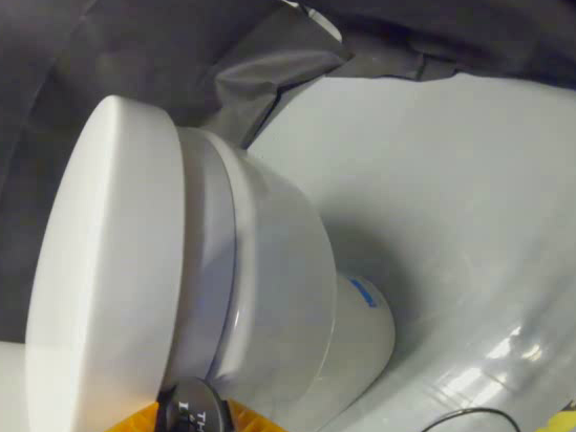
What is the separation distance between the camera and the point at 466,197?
1.606 feet

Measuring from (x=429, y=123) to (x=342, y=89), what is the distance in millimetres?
253

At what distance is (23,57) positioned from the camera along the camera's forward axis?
1.678ft

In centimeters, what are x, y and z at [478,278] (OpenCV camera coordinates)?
(29.1, 8.5, 43.3)

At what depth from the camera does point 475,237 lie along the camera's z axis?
1.505 feet

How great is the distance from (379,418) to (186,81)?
93.5 centimetres

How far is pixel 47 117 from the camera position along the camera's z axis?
2.088 ft

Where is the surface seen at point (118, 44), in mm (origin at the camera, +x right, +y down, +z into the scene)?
(-352, -497, 633)

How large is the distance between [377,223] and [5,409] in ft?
2.262

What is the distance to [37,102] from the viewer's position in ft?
1.960

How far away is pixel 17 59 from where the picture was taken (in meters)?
0.503

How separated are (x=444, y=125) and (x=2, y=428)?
2.965 feet

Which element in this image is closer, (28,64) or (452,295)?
(452,295)

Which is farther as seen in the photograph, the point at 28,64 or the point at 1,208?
the point at 1,208

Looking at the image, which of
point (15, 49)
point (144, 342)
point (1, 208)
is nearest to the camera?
point (144, 342)

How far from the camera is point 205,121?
902 millimetres

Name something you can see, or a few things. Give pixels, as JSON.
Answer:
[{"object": "toilet lid", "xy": [104, 278]}, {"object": "small dark round knob", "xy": [194, 425]}]

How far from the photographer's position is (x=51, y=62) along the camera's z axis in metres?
0.567
